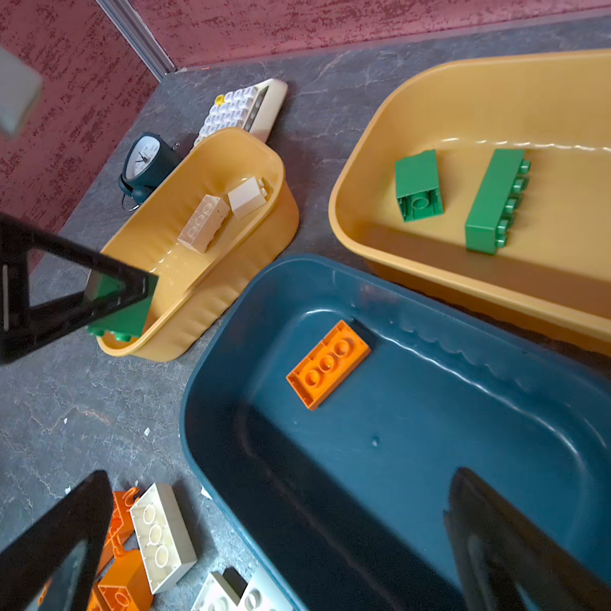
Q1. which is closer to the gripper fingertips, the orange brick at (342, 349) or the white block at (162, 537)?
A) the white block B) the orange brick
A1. B)

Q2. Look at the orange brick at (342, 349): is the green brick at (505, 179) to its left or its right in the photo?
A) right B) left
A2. A)

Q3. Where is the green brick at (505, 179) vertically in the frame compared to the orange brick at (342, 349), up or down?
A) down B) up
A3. B)

